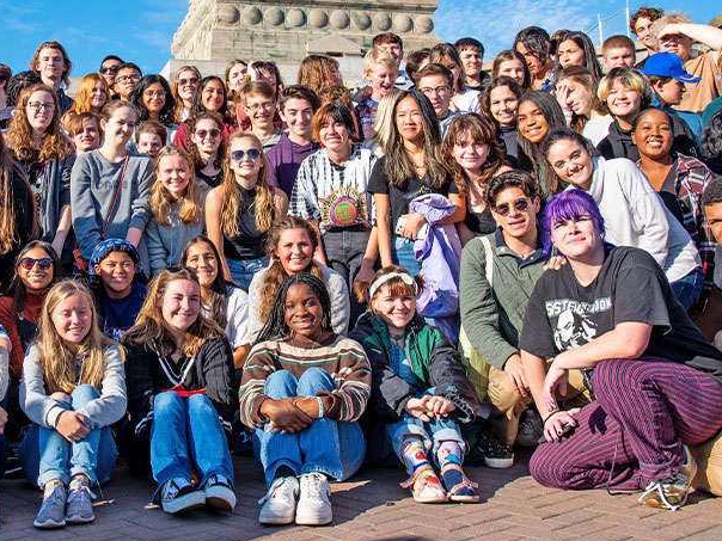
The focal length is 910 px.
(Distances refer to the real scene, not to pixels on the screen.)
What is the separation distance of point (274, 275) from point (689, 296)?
7.30ft

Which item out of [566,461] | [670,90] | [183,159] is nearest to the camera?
[566,461]

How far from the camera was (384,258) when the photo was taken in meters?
5.68

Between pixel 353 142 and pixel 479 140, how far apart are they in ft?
3.41

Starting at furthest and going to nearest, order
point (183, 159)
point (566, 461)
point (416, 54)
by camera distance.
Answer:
1. point (416, 54)
2. point (183, 159)
3. point (566, 461)

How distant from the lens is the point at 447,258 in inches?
218

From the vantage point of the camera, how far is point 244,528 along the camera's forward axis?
3759 millimetres

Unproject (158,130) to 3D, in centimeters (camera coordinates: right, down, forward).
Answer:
(-146, -101, 639)

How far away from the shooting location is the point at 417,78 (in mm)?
7613

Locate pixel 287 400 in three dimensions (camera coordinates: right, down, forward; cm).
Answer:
(-35, 61, 425)

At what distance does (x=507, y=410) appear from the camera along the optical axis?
4.99 meters

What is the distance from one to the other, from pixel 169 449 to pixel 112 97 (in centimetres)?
508

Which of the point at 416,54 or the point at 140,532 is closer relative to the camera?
the point at 140,532

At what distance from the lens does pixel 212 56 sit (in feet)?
69.1

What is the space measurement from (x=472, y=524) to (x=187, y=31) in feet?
73.8

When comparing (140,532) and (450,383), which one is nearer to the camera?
(140,532)

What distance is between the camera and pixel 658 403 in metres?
4.22

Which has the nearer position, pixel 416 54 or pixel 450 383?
pixel 450 383

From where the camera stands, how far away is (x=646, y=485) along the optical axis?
4310 mm

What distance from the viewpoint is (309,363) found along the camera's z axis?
4665 millimetres

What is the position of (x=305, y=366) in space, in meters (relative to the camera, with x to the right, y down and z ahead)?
(-0.29, 0.49, 4.65)

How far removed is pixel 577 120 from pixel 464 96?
5.80 feet

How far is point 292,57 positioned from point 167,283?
1741 centimetres
